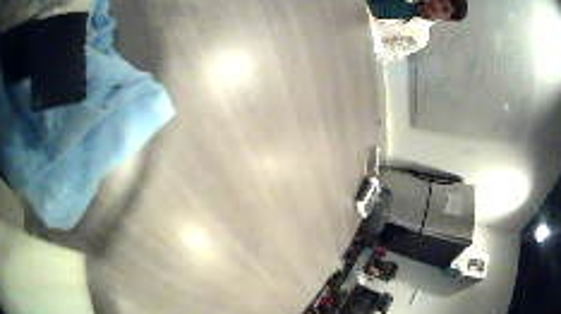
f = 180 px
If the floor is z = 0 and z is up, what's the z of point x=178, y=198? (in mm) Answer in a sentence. Relative to the floor, the height of point x=178, y=198 is 0 mm.
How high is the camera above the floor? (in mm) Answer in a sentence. The lens's height over the floor is 227 mm.
